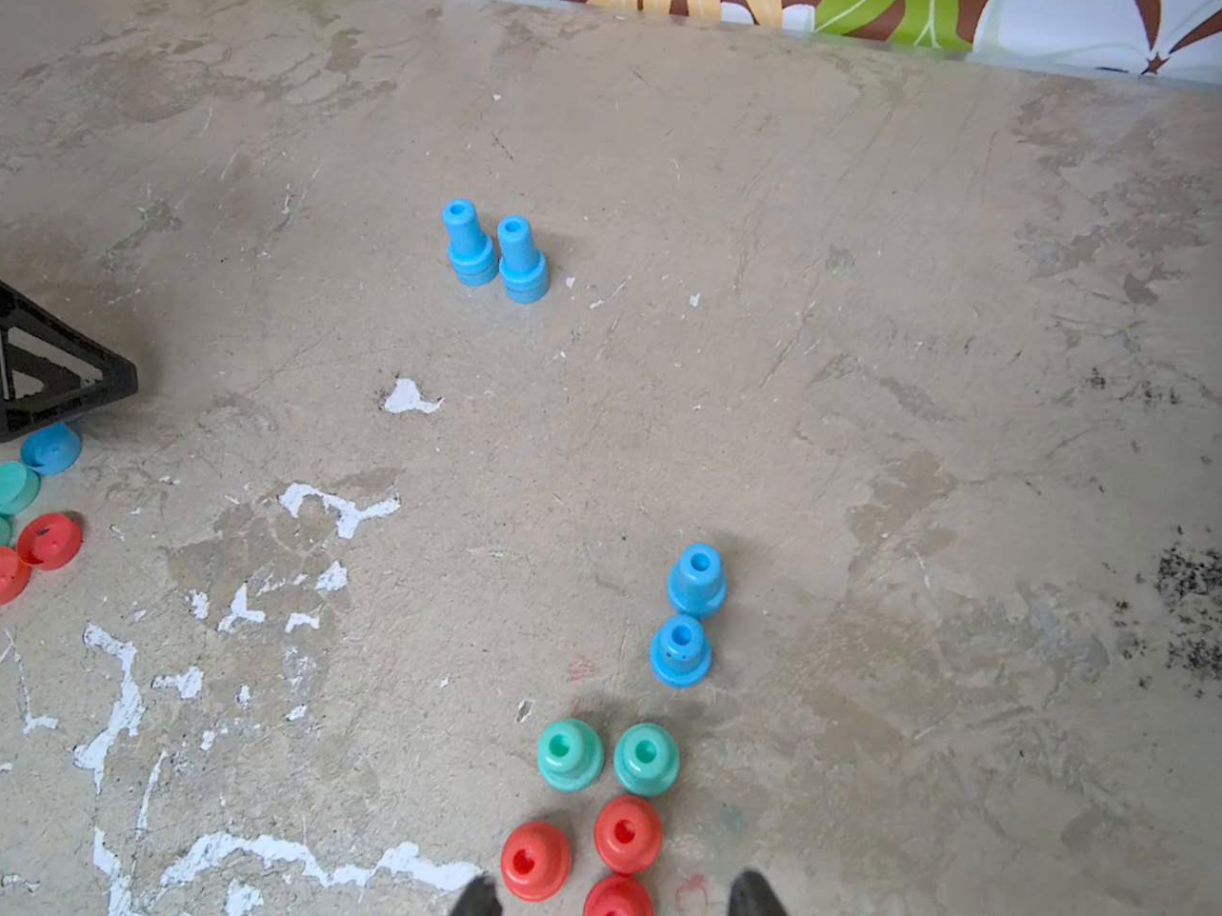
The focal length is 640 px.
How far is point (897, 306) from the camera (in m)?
0.35
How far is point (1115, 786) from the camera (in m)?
0.25
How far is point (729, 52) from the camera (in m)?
0.44
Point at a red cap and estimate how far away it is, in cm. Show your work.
Position in the image: (533, 862)
Edges: (501, 861), (570, 861)
Apparent span = 570 - 501 = 69 px
Actual span ≈ 2.6 cm
Depth = focal length · actual span / apparent span = 640 · 2.6 / 69 = 24.1 cm
